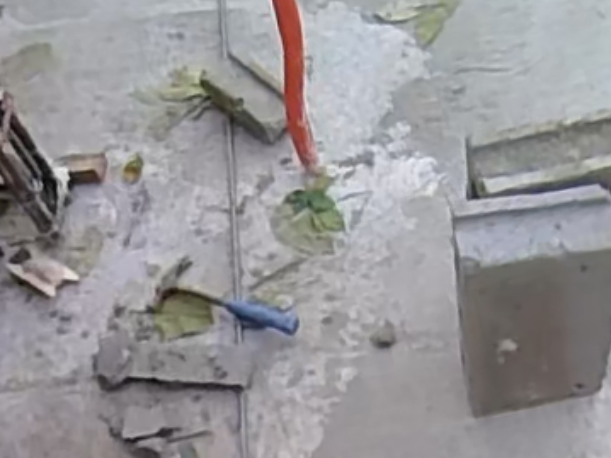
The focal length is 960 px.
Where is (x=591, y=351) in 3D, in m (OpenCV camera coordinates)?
(0.395, 0.169, 1.287)

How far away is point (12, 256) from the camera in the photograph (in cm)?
173.8

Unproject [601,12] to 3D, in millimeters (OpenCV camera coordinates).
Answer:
(599, -437, 1872)

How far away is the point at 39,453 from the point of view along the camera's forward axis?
1528 millimetres

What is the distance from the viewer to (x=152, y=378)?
1.553m

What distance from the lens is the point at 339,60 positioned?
189.7 cm

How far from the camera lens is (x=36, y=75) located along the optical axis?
6.679 feet

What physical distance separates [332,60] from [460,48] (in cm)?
25.6

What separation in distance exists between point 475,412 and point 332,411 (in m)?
0.221

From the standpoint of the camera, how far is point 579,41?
1841mm

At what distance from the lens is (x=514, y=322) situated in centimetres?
124.4

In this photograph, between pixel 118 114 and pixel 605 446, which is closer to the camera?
pixel 605 446

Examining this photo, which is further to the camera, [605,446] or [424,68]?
[424,68]

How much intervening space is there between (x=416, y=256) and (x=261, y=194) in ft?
1.012

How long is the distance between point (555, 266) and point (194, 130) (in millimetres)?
929

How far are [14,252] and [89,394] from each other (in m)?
0.327

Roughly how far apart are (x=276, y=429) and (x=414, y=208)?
0.460 meters

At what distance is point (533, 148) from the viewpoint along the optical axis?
1209 millimetres

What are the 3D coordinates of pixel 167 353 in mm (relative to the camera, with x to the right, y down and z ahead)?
(-213, 196, 1564)

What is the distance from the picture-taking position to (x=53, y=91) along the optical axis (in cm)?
198.3
